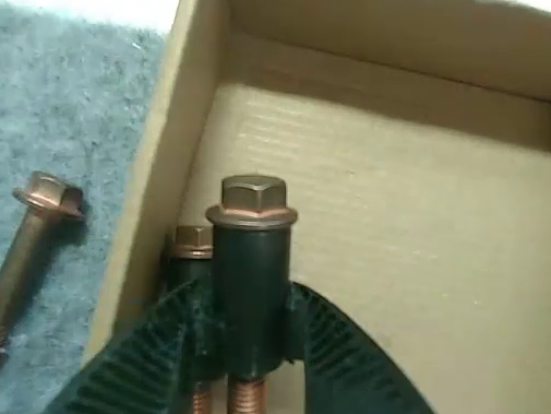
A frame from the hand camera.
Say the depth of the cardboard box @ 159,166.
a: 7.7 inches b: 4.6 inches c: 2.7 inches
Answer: b
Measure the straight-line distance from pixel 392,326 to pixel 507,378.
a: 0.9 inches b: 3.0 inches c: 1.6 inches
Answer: c
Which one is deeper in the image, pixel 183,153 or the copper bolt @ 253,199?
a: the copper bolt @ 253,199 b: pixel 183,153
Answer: b
